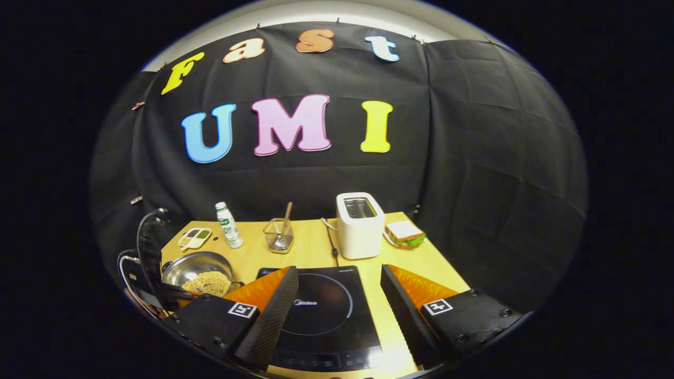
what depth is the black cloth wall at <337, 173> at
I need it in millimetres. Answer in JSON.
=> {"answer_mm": 840}
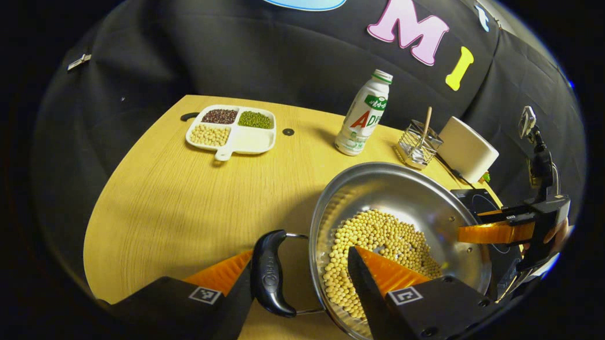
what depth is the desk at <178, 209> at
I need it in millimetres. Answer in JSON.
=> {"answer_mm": 182}
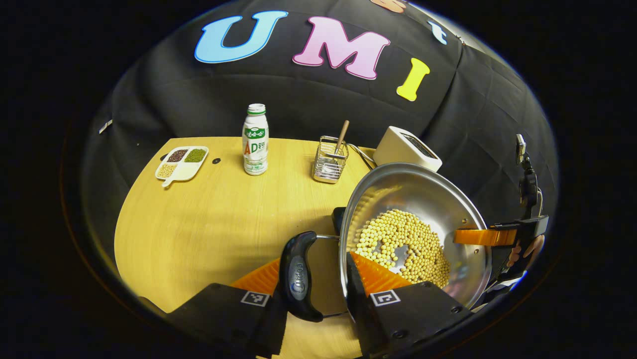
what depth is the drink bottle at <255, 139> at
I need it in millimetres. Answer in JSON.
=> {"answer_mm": 327}
